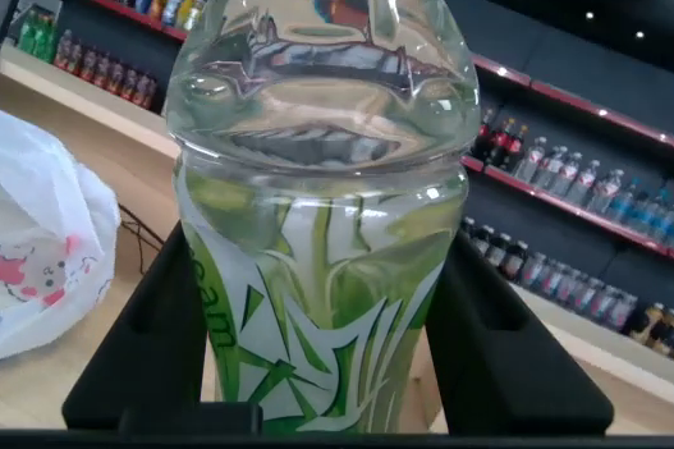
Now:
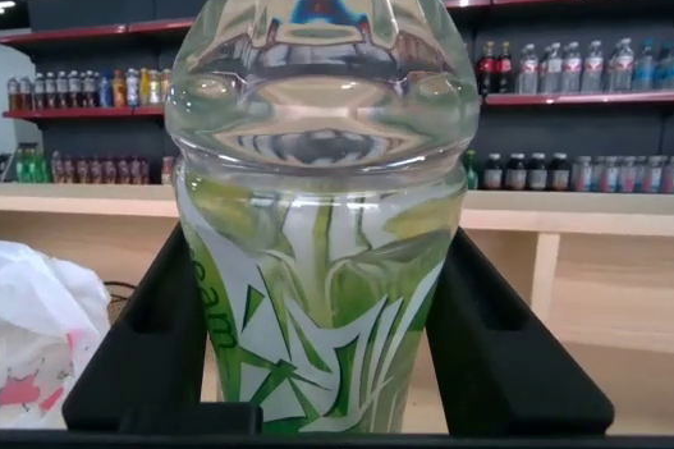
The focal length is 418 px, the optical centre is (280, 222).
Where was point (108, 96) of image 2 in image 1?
[145, 1]
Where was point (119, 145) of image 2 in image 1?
[135, 54]
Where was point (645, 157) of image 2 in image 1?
[587, 276]
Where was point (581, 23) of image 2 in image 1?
[591, 140]
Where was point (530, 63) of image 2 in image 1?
[536, 154]
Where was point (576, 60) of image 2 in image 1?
[573, 169]
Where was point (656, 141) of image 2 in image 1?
[602, 266]
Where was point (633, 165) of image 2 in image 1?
[575, 279]
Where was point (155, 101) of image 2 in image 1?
[190, 29]
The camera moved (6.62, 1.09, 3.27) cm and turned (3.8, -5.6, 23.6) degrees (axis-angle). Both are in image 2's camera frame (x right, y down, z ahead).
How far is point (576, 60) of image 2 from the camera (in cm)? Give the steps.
Match in image 1: (573, 169)
Lens distortion: small
With the camera's turn undone = (573, 169) rotated by (-3.8, 5.6, -23.6) degrees = (588, 66)
Parallax in x = 588 - 576 = 12 px
Pixels from centre = 588 - 280 = 308 px
Depth = (focal length * move right - pixels from centre * move ahead) / parallax = (418 * 6.62 - 308 * 3.27) / 12 = (2767.16 - 1007.16) / 12 = 1760 / 12 = 146.7 cm
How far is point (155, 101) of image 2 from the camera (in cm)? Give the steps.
Match in image 1: (190, 29)
Lens distortion: small
With the camera's turn undone = (190, 29) rotated by (-3.8, 5.6, -23.6) degrees = (172, 106)
Parallax in x = 172 - 155 = 17 px
Pixels from centre = 172 - 280 = -108 px
Depth = (focal length * move right - pixels from centre * move ahead) / parallax = (418 * 6.62 - (-108) * 3.27) / 17 = (2767.16 - (-353.16)) / 17 = 3120.32 / 17 = 183.5 cm
